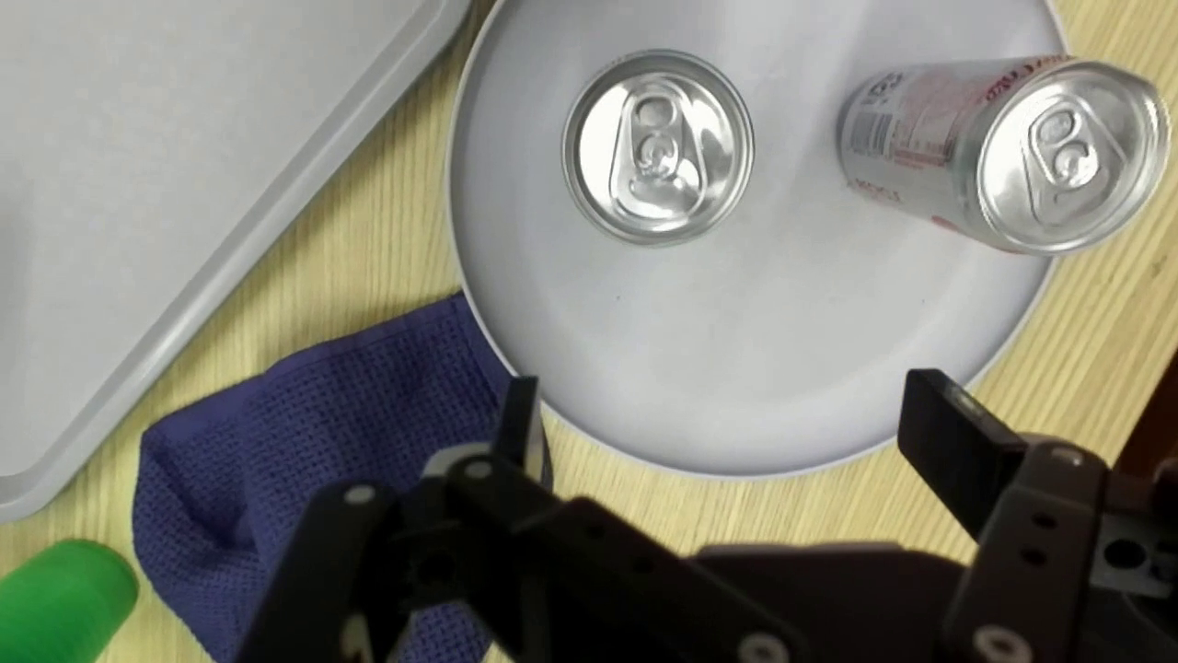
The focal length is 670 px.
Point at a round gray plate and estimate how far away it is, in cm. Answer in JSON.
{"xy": [737, 360], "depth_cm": 32.4}
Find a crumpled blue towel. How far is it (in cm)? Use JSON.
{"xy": [330, 423], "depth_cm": 29.0}
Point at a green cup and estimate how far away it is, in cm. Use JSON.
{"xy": [68, 602], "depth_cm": 33.5}
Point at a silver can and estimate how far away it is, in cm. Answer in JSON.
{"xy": [1003, 153], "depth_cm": 18.9}
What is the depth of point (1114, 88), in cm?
18.2
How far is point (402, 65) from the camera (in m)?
0.27
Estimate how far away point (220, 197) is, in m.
0.30
